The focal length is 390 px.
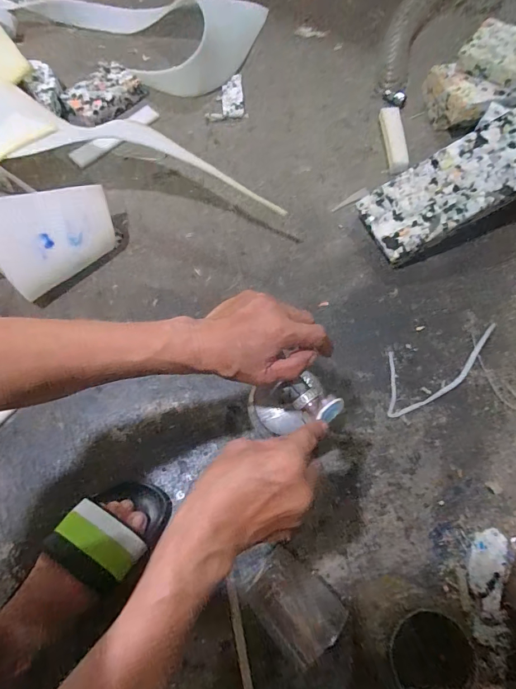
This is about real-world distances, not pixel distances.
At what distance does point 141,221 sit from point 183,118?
286mm

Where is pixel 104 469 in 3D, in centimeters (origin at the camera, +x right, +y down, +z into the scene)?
(-21.6, 17.5, 55.2)

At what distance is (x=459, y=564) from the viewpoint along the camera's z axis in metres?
0.50

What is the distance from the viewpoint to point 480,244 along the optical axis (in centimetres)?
67.1

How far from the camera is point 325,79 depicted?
0.84m

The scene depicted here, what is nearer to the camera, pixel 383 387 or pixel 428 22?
pixel 383 387

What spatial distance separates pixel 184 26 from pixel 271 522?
106.4 centimetres

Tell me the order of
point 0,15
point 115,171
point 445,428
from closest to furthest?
point 445,428 < point 115,171 < point 0,15

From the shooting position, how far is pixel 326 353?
384mm

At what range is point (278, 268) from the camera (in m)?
0.67

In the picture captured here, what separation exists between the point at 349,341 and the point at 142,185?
0.43m

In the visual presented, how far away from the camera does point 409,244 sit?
2.051 feet

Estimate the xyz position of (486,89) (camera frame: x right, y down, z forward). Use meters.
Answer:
(0.427, -0.476, 0.733)

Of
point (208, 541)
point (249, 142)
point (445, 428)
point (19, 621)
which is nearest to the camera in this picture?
point (208, 541)

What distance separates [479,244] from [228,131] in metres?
0.53

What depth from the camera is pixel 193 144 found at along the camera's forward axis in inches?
30.82

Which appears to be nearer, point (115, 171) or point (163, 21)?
point (115, 171)

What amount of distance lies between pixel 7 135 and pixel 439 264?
2.549 feet

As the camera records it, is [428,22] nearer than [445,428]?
No

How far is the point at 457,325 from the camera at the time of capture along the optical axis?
62.1 cm

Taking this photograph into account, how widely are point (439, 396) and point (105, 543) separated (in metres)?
0.49

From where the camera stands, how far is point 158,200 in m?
0.67

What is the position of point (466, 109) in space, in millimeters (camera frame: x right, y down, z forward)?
(379, -428, 715)
